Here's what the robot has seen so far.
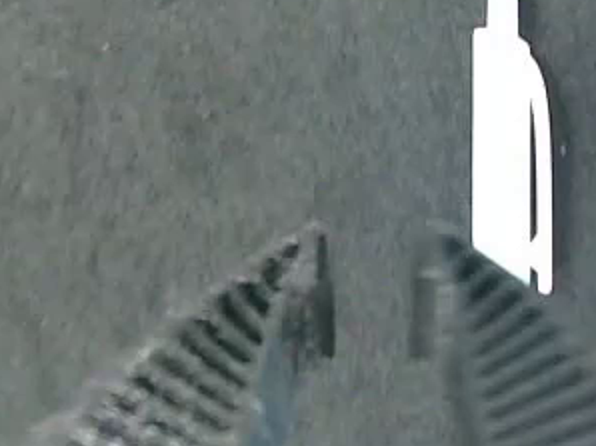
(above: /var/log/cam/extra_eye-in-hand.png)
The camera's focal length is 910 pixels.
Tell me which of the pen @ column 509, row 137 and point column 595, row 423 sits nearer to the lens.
point column 595, row 423
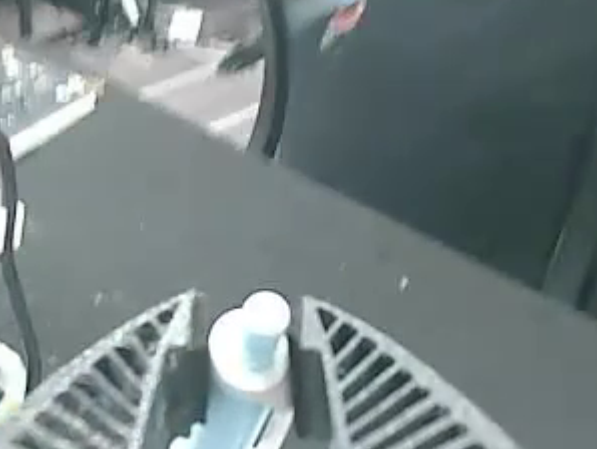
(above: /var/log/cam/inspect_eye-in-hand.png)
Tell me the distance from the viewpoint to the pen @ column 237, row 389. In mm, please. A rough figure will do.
approx. 128 millimetres
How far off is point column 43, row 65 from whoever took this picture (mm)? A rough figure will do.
approx. 767 millimetres
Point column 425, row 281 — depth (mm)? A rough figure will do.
approx. 569 millimetres
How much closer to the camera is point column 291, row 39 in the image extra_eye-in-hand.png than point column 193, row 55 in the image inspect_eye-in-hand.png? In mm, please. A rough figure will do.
2211 millimetres
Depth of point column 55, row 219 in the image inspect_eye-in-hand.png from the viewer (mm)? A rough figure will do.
approx. 594 millimetres
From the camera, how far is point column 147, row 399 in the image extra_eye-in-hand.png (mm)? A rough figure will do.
approx. 101 millimetres
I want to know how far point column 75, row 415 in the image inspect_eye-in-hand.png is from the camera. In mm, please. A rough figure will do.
approx. 104 millimetres
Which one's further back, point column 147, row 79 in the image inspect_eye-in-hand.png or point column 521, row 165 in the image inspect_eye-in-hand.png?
point column 147, row 79 in the image inspect_eye-in-hand.png
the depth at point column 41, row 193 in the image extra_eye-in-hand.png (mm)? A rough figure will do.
approx. 195 millimetres
